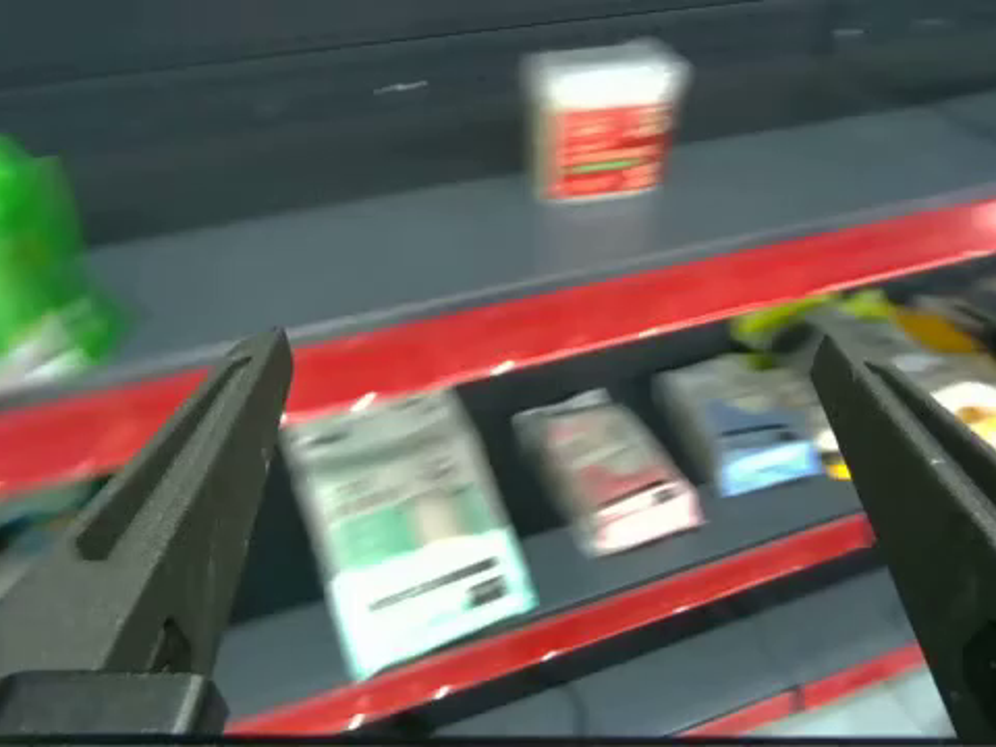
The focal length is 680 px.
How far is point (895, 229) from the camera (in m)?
0.445
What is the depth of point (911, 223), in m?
0.448
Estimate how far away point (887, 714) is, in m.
1.087
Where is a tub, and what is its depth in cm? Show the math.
Location: (600, 119)
Opposite edges: (604, 47), (618, 196)
Size in pixels = √((618 − 604)² + (196 − 47)²) = 150 px
True size ≈ 9.5 cm
Distance from the camera = focal length × true size ÷ size in pixels = 680 × 9.5 ÷ 150 = 43.1 cm
